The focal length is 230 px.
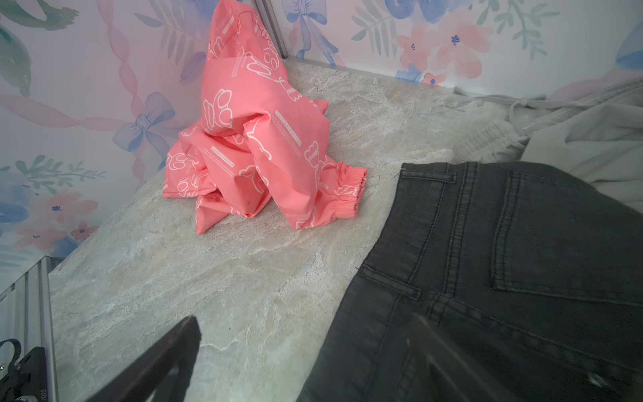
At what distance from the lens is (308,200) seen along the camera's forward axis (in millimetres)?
266

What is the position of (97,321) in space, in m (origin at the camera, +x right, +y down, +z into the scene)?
(-0.329, 0.180, 0.358)

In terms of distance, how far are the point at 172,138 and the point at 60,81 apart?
0.663 ft

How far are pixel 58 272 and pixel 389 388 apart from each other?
2.041ft

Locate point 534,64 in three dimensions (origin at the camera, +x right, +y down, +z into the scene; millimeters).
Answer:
(309, -172, 303)

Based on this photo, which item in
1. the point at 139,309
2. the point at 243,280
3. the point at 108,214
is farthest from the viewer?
the point at 108,214

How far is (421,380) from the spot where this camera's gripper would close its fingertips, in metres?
0.05

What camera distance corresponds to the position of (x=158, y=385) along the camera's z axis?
2.74 inches

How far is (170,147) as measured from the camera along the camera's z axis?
0.57m

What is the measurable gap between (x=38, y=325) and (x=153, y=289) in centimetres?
24.2

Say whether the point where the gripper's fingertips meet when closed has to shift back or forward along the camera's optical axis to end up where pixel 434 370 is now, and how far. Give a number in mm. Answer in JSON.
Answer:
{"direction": "back", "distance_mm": 18}

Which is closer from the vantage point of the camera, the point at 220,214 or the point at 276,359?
the point at 276,359

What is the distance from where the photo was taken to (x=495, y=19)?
0.985ft

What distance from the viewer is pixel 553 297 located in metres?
0.18

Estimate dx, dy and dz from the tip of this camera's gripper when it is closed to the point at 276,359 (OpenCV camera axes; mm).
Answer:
(-30, 117, 159)

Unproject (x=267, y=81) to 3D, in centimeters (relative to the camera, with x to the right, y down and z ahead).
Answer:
(-3.9, -11.4, 23.0)

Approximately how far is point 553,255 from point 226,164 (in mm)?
356

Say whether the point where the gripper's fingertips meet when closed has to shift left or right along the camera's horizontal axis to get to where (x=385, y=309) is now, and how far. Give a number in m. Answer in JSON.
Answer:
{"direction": "right", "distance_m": 0.082}

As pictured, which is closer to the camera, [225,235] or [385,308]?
[385,308]

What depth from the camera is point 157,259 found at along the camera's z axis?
38.5 cm

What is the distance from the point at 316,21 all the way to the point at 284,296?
1.753 feet

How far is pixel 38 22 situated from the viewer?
35.5 centimetres

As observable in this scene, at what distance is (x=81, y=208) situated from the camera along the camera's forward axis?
500mm

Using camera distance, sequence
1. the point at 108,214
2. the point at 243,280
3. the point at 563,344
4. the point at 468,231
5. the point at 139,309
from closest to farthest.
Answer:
the point at 563,344
the point at 468,231
the point at 243,280
the point at 139,309
the point at 108,214

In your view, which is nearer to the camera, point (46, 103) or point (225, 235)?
point (225, 235)

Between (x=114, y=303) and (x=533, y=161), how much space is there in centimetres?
60.0

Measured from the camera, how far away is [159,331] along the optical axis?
316 millimetres
